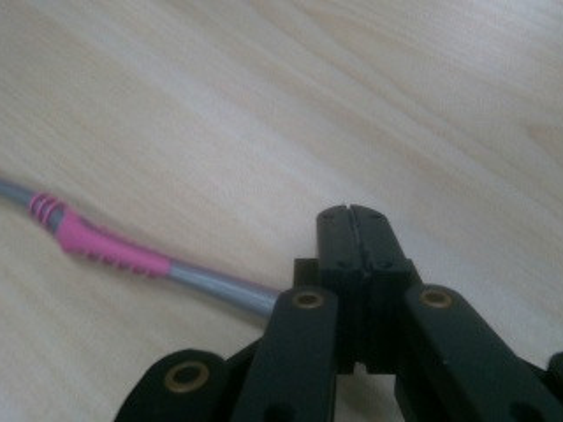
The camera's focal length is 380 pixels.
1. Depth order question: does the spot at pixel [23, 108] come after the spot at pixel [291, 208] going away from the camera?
Yes.
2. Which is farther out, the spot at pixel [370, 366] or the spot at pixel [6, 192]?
spot at pixel [6, 192]
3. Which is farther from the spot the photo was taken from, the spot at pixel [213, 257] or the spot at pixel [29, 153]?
spot at pixel [29, 153]
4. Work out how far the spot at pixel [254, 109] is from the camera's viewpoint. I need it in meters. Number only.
0.142
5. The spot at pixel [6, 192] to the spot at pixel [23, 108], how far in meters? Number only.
0.037
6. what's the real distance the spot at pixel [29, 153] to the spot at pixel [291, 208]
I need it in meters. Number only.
0.099
